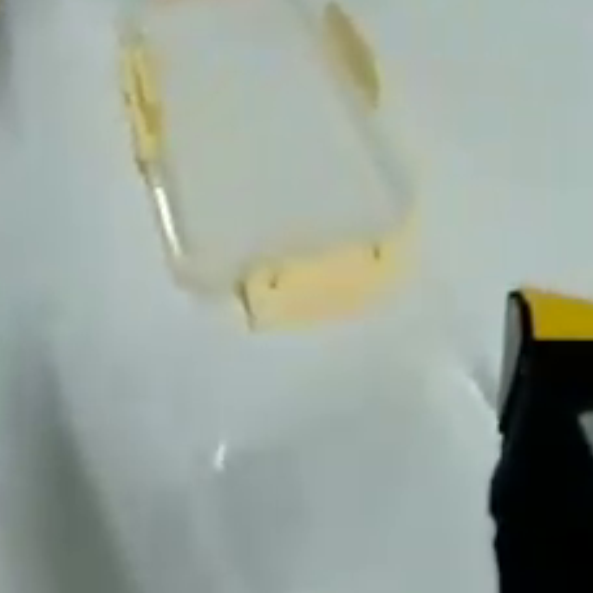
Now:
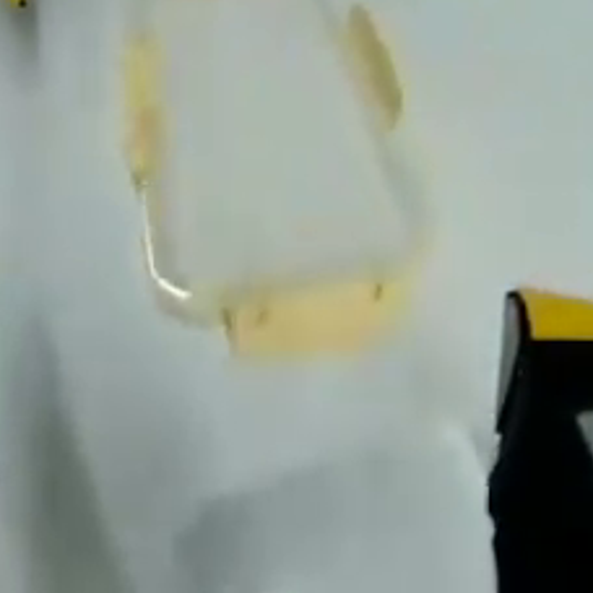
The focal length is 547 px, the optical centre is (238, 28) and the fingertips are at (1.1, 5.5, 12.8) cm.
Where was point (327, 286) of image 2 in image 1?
[330, 250]
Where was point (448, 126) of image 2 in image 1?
[426, 109]
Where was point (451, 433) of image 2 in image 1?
[449, 371]
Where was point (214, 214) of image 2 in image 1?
[215, 195]
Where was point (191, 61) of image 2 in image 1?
[180, 61]
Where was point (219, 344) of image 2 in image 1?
[234, 307]
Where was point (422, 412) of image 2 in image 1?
[422, 355]
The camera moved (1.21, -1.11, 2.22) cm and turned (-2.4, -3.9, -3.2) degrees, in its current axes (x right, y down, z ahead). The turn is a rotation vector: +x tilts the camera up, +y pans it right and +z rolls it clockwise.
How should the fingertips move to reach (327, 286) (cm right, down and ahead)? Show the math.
Same point in image 1: (330, 250)
Lens distortion: too large to triangulate
Depth by eye ≈ 17.9 cm
Right of the camera ≈ 3.2 cm
Down from the camera ≈ 9.2 cm
From the fingertips = (right, down, depth) − fingertips = (3.2, 9.2, 17.9) − (1.1, 5.5, 12.8) = (2.1, 3.7, 5.1) cm
Would closing now pinch that exact spot? no
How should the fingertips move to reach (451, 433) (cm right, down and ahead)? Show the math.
Same point in image 1: (449, 371)
Lens distortion: too large to triangulate
Depth by eye ≈ 13.9 cm
Right of the camera ≈ 7.3 cm
Down from the camera ≈ 13.9 cm
From the fingertips = (right, down, depth) − fingertips = (7.3, 13.9, 13.9) − (1.1, 5.5, 12.8) = (6.2, 8.4, 1.1) cm
Would closing now pinch that exact spot? no
